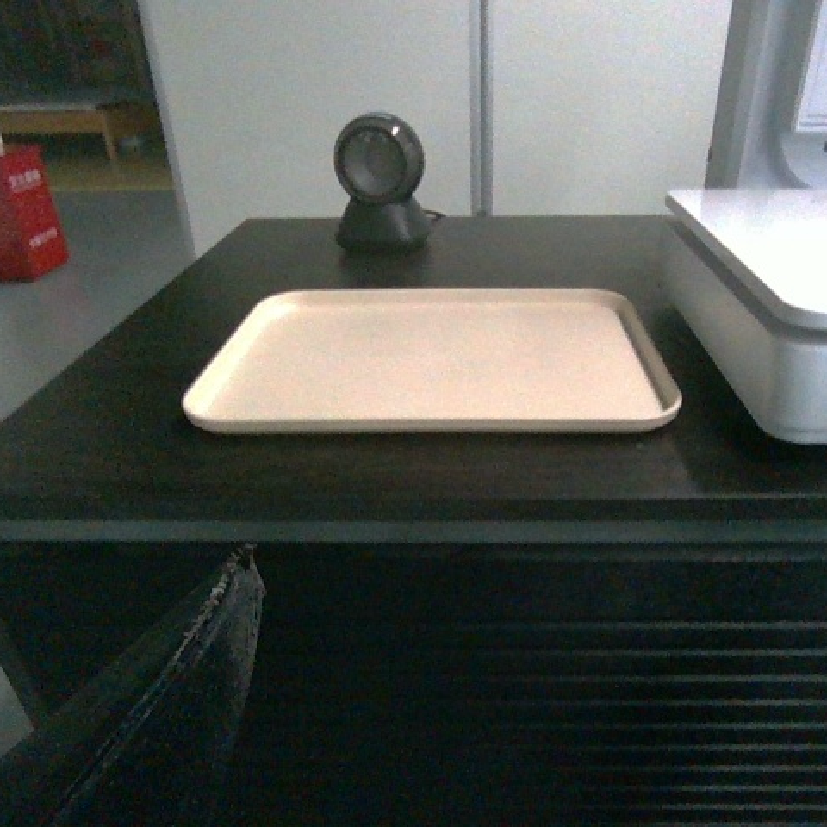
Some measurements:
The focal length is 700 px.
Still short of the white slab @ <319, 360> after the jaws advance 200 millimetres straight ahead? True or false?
true
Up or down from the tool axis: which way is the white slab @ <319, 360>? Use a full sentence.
In the end effector's frame, pointing straight at the white slab @ <319, 360> requires the gripper to move down.
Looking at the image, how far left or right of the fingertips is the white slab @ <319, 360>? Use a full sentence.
The left/right gap between the gripper fingers and the white slab @ <319, 360> measures 121 millimetres to the left.
